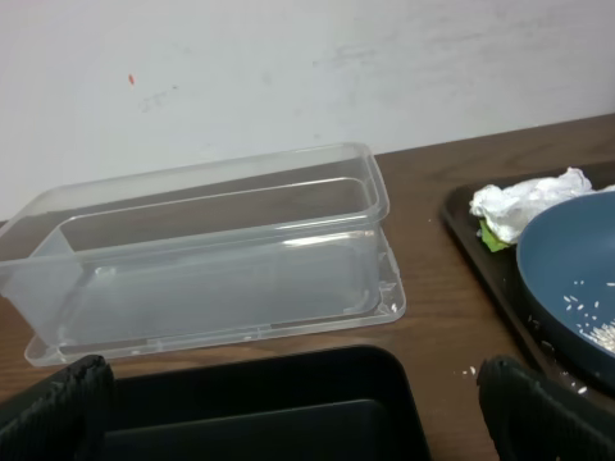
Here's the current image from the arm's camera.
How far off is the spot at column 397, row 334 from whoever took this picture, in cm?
31.7
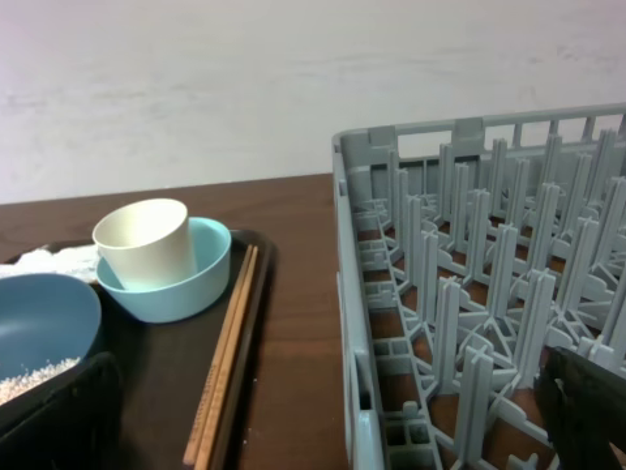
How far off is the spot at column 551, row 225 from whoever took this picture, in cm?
33.1
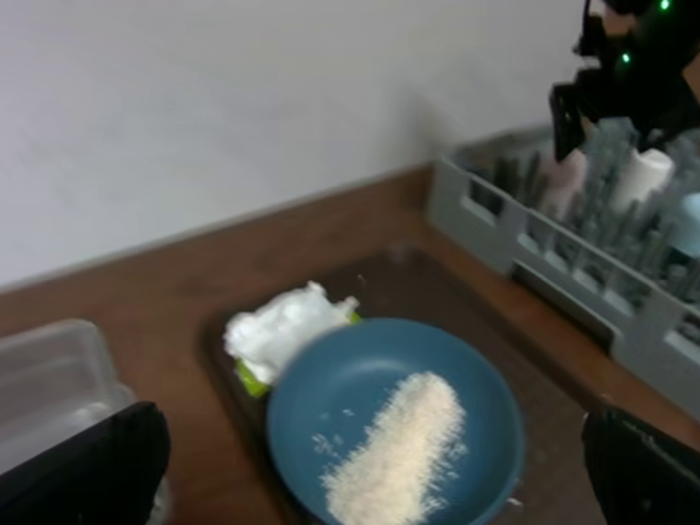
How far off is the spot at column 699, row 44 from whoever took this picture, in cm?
37.1
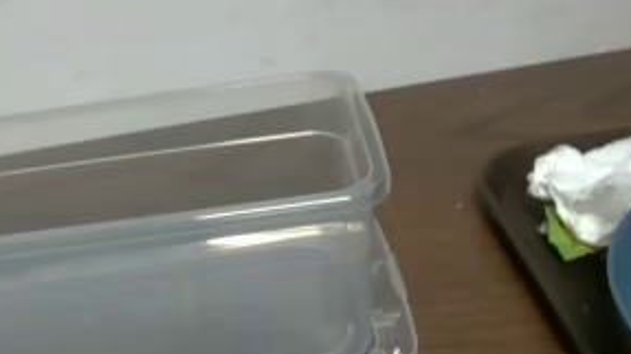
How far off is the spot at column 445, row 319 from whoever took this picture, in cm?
36.2
